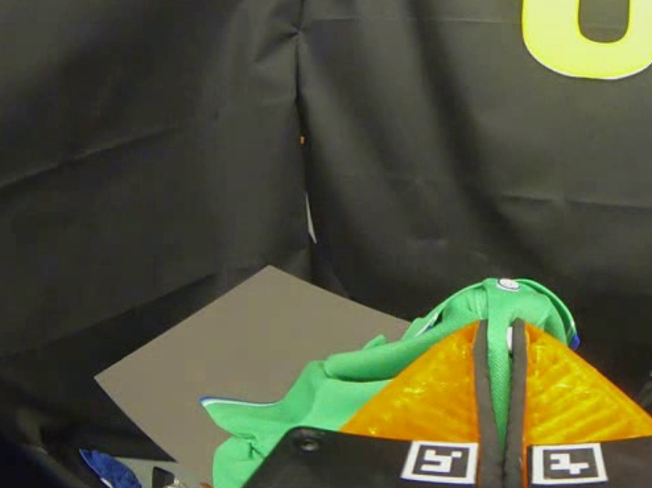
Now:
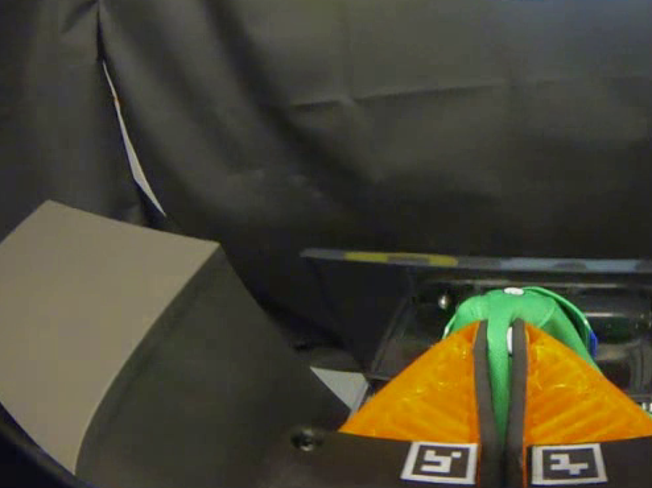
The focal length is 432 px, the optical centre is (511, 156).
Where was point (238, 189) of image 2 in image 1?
[415, 253]
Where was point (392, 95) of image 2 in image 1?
[603, 202]
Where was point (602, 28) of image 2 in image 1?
out of view
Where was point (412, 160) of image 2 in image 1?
[604, 260]
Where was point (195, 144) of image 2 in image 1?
[382, 204]
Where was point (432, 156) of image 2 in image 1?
[623, 260]
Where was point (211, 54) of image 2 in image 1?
[423, 125]
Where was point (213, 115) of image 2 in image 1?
[409, 182]
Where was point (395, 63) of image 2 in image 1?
[613, 175]
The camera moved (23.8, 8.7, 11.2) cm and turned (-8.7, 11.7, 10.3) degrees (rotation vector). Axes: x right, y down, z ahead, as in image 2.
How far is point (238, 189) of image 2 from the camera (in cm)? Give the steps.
In image 1: (415, 253)
Lens distortion: too large to triangulate
Estimated depth ≈ 85.6 cm
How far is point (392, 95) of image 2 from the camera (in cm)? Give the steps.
In image 1: (603, 202)
Lens distortion: too large to triangulate
Estimated depth ≈ 78.7 cm
